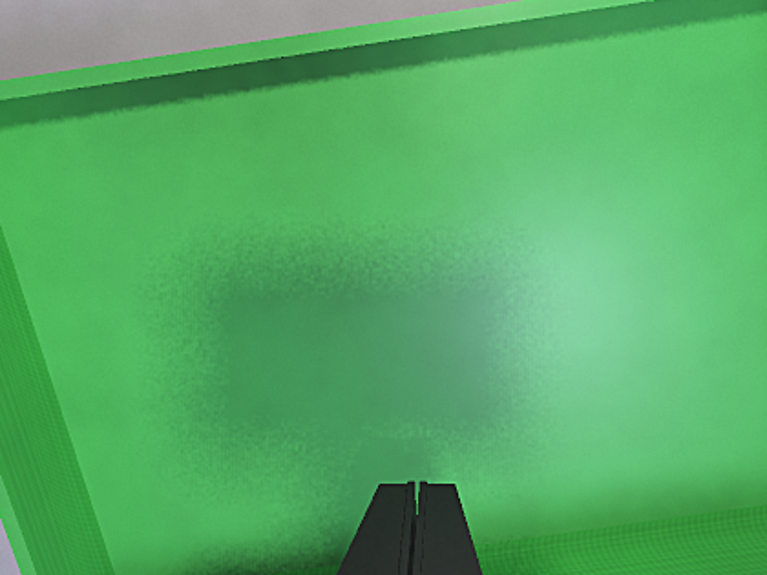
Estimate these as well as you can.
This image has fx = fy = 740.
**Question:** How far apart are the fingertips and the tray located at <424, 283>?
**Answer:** 12.6 centimetres

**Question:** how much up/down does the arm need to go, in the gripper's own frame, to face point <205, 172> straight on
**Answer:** up 5.7 centimetres

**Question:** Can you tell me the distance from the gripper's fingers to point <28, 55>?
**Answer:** 22.0 centimetres

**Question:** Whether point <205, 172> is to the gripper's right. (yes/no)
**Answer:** no

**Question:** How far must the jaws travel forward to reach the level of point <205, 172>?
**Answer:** 12.5 centimetres

